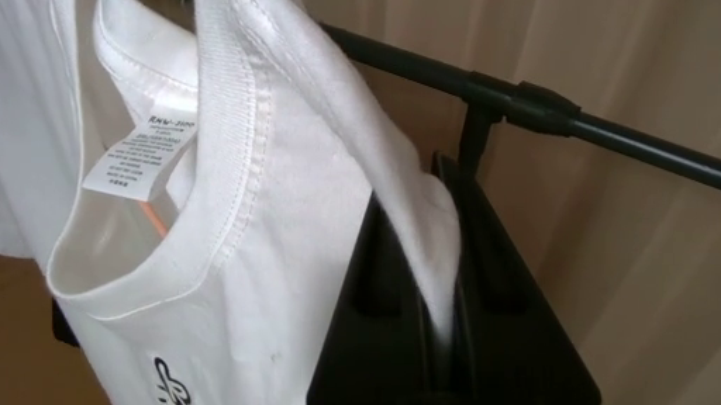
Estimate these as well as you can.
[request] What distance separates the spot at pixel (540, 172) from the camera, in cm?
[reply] 63.3cm or so.
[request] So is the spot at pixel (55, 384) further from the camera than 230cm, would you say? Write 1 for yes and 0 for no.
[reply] 0
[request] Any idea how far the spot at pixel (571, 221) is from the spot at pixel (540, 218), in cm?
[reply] I'd say 4.5cm.
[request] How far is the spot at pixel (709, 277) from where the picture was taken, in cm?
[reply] 55.8cm.
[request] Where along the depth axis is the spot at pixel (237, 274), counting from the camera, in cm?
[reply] Roughly 16.1cm.
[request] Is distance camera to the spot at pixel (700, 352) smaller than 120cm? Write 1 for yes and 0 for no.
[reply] 1
